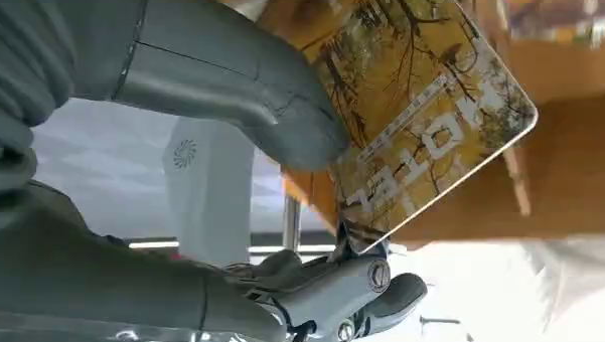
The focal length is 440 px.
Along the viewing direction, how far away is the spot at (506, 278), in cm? 60.8 cm.
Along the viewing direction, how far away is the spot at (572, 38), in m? 0.159 m.
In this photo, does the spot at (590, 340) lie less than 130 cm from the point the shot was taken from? Yes.
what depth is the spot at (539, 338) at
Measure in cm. 60.9 cm.
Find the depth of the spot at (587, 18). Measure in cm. 15.0 cm.
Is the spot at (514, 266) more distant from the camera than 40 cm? Yes.
